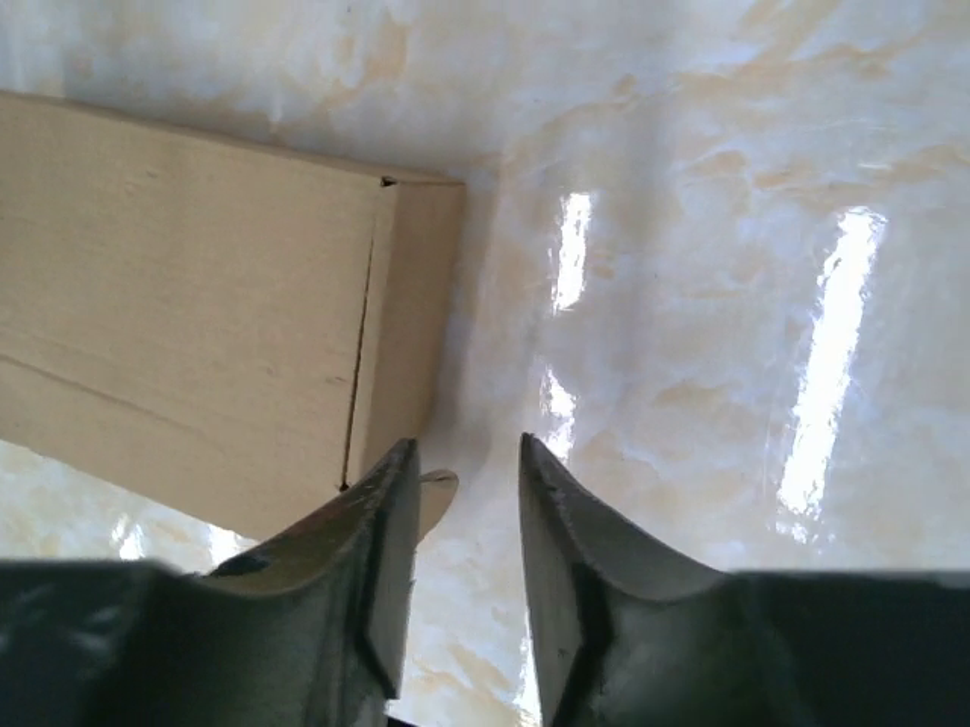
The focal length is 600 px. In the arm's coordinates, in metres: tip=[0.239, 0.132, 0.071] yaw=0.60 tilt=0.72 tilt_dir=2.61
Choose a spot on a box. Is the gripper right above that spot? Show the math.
Box: pixel (223, 306)
Spot straight below the gripper: (534, 388)
Offset right in the picture ≈ -0.080 m
Offset up in the picture ≈ 0.030 m
Picture right, in the arm's axes = (cos(yaw), sin(yaw)) = (cos(0.60), sin(0.60)) = (0.825, 0.565)
Picture up, in the arm's axes = (-sin(yaw), cos(yaw)) = (-0.565, 0.825)
Move = offset right · picture right + offset up · picture up = -0.080 · (0.825, 0.565) + 0.030 · (-0.565, 0.825) = (-0.083, -0.020) m
Target = tip + move = (0.239, 0.132) + (-0.083, -0.020) = (0.156, 0.112) m
Distance to move = √((-0.083)² + (-0.020)²) = 0.085 m
Lined up (within 0.02 m)? 0.085 ≥ 0.02, so no
